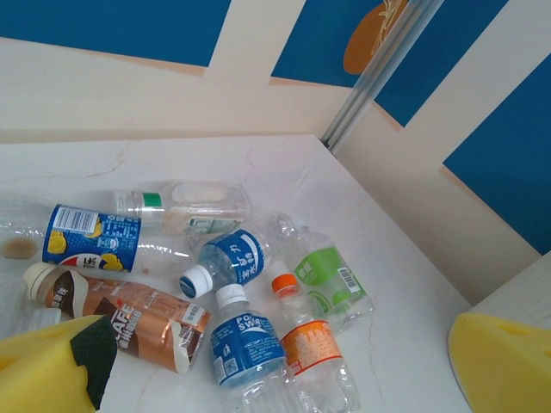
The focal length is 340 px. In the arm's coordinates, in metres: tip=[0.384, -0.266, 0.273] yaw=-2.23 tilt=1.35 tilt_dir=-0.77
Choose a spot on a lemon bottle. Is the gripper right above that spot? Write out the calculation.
Lemon bottle: at (39, 230)
Where the gripper would land: below the image
Error right in the image ≈ -0.142 m
Error up in the image ≈ 0.165 m
Image right, in the arm's axes = (cos(yaw), sin(yaw)) = (cos(-2.23), sin(-2.23)) = (-0.612, -0.790)
Image up, in the arm's axes = (-sin(yaw), cos(yaw)) = (0.790, -0.612)
Move = error right * image right + error up * image up = -0.142 * (-0.612, -0.790) + 0.165 * (0.790, -0.612) = (0.217, 0.011) m
New position = tip + move = (0.384, -0.266) + (0.217, 0.011) = (0.601, -0.255) m
Length of the move = sqrt(0.217^2 + 0.011^2) = 0.217 m
Lined up (within 0.02 m)? 0.217 >= 0.02, so no
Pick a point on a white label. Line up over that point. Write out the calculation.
White label: at (75, 219)
Where the gripper would land: below the image
Error right in the image ≈ -0.118 m
Error up in the image ≈ 0.180 m
Image right, in the arm's axes = (cos(yaw), sin(yaw)) = (cos(-2.23), sin(-2.23)) = (-0.612, -0.790)
Image up, in the arm's axes = (-sin(yaw), cos(yaw)) = (0.790, -0.612)
Move = error right * image right + error up * image up = -0.118 * (-0.612, -0.790) + 0.180 * (0.790, -0.612) = (0.214, -0.017) m
New position = tip + move = (0.384, -0.266) + (0.214, -0.017) = (0.598, -0.283) m
Length of the move = sqrt(0.214^2 + (-0.017)^2) = 0.215 m
Lined up to begin with (within 0.02 m)? 0.215 >= 0.02, so no
